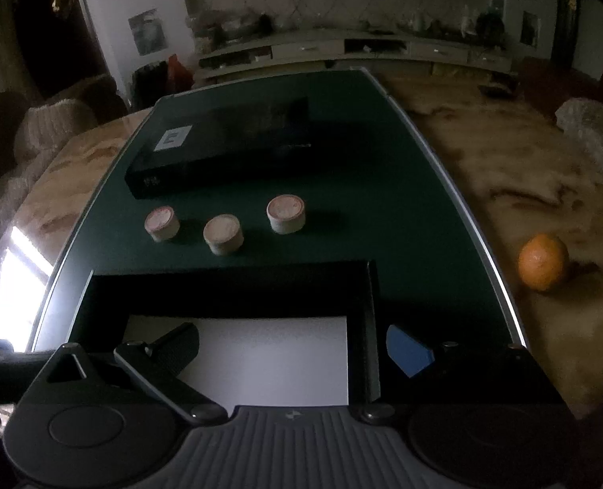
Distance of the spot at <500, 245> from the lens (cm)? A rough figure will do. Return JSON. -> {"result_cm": 30}
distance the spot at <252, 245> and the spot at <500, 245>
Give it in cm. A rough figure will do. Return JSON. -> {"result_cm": 29}
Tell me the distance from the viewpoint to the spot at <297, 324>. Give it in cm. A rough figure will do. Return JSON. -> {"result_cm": 25}
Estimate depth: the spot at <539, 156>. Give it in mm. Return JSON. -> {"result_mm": 420}
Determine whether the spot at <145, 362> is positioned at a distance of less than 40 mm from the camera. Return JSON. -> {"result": false}
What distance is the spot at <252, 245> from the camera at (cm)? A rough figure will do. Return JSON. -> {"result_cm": 32}
